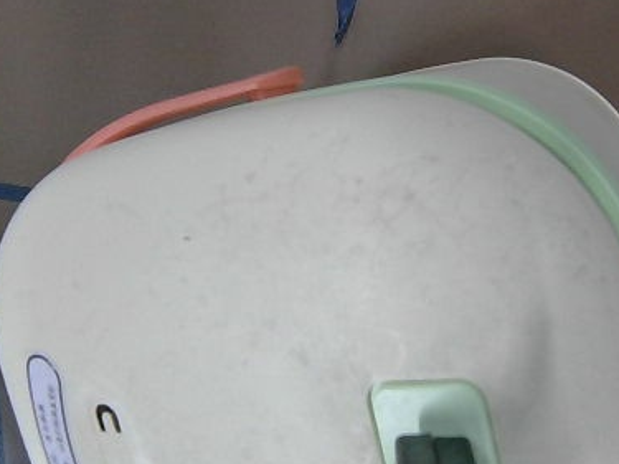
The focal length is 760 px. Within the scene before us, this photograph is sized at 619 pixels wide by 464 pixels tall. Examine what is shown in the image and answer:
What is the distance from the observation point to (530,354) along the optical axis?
15.8 cm

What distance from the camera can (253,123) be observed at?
0.185 metres

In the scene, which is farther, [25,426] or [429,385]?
[25,426]

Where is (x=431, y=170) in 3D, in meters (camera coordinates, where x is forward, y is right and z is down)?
(0.161, 0.026, -0.013)

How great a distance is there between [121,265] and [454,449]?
0.317ft

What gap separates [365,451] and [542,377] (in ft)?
0.141

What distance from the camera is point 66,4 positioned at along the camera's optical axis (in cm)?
41.5

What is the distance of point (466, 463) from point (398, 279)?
39 mm

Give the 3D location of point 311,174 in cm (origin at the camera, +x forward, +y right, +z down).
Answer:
(17.2, 0.0, -1.3)

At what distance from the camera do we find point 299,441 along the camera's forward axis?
181 millimetres

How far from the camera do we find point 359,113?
0.562ft

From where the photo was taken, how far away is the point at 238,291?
18.1 cm

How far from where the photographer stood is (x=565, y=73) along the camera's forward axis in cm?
31.3

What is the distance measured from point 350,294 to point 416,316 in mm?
15

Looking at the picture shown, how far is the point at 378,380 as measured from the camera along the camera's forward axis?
16.7 cm

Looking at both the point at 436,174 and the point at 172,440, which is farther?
the point at 172,440

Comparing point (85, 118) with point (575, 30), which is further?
point (85, 118)

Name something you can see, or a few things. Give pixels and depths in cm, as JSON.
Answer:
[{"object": "button", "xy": [439, 431], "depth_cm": 16.0}]
